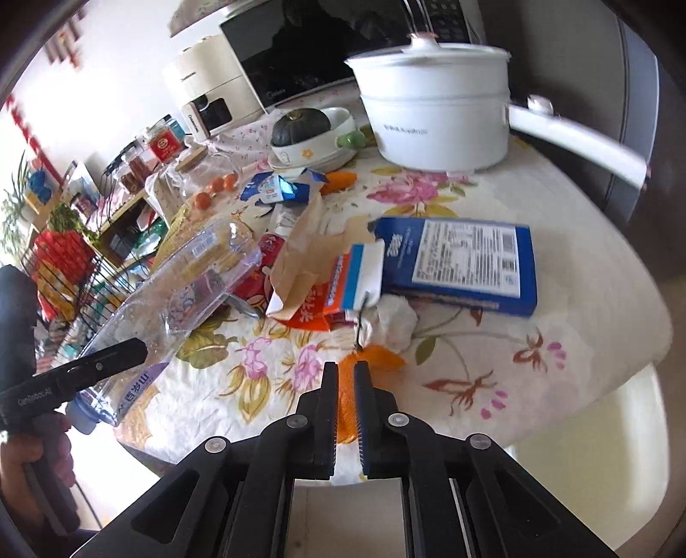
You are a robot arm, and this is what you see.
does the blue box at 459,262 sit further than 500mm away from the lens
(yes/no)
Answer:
no
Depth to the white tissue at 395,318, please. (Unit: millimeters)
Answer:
193
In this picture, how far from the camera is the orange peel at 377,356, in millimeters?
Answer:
198
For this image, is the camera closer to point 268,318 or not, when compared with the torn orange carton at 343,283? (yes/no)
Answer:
no
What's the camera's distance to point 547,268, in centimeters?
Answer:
20.1
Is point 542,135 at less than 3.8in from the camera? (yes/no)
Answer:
no
